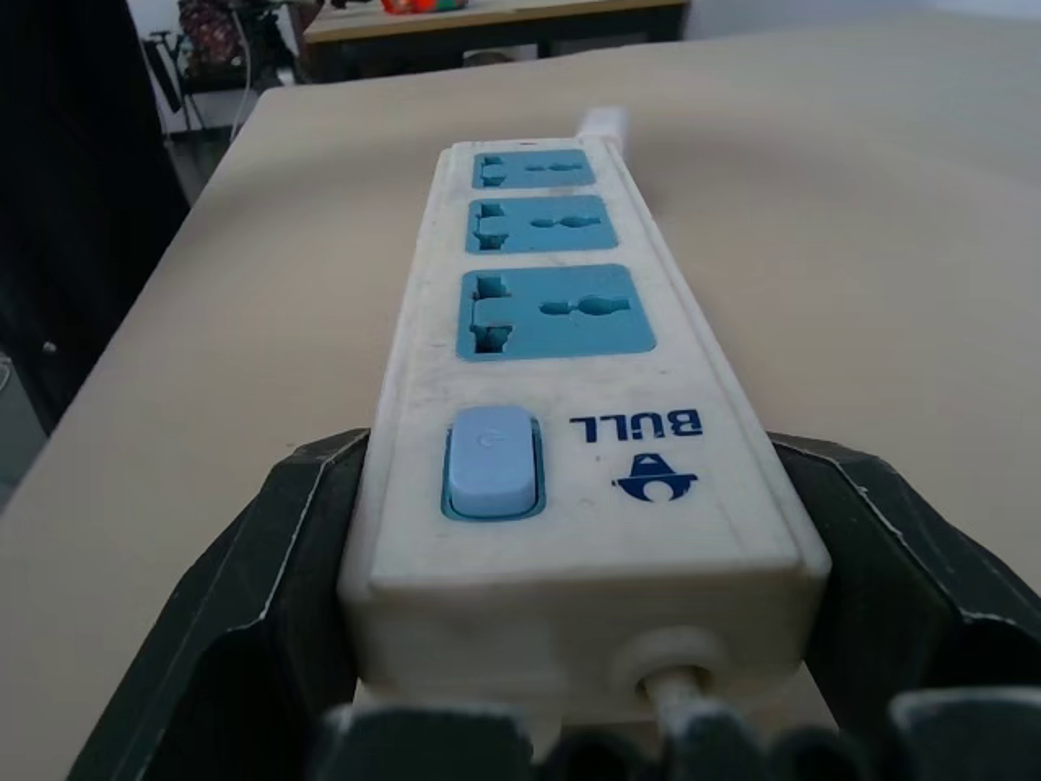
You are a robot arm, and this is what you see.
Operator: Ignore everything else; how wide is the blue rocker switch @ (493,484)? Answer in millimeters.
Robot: 10 mm, roughly.
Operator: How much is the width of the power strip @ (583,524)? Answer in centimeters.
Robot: Something like 5.3 cm.
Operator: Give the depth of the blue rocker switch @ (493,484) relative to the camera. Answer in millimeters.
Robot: 74 mm or so.
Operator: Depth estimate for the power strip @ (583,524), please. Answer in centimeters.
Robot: Roughly 7.2 cm.
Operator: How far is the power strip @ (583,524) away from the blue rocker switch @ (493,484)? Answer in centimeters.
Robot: About 1.1 cm, straight-line.
